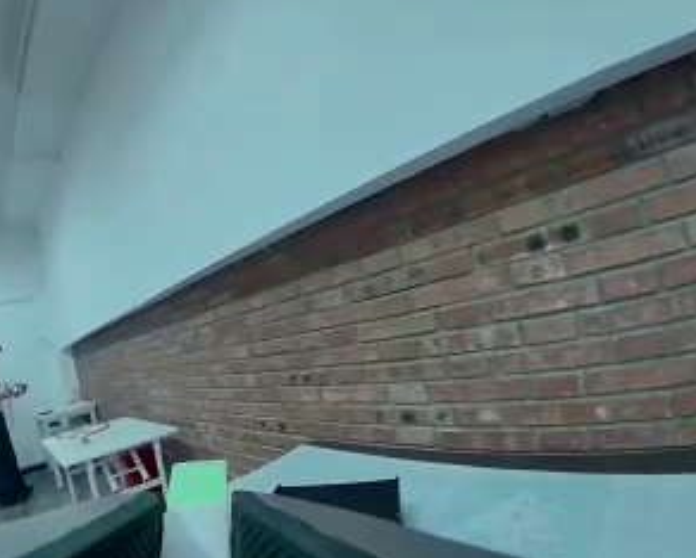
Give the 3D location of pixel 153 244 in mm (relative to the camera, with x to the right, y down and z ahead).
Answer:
(-835, -171, 1431)

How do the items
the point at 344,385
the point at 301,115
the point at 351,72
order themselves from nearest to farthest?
the point at 351,72 → the point at 301,115 → the point at 344,385

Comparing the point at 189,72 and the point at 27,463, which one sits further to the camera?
the point at 27,463

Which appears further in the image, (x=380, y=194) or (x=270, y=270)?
(x=270, y=270)

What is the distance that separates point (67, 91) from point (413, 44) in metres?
2.405

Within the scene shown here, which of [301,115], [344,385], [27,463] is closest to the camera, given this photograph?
[301,115]

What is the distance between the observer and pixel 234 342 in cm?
136.0

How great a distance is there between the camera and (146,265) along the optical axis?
1495mm

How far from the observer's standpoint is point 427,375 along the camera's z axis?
36.38 inches

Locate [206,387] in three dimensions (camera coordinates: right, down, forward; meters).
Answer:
(-0.618, 0.494, 1.496)

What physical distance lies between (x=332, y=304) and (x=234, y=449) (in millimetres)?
839

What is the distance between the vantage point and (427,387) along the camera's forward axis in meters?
0.926

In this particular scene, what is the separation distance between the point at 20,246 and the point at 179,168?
3407mm

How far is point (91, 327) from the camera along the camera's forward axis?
2119 millimetres

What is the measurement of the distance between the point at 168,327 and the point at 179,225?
0.659 m

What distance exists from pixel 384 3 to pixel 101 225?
1902 millimetres

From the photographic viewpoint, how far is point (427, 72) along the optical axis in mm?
727

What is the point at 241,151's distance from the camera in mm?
1055

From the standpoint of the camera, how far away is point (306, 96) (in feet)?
2.951

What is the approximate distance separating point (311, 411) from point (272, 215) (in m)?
0.632

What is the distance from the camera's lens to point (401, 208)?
94.4 centimetres

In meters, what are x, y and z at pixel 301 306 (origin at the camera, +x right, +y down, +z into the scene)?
(-0.143, 0.086, 1.151)

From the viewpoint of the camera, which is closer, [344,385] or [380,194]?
[380,194]
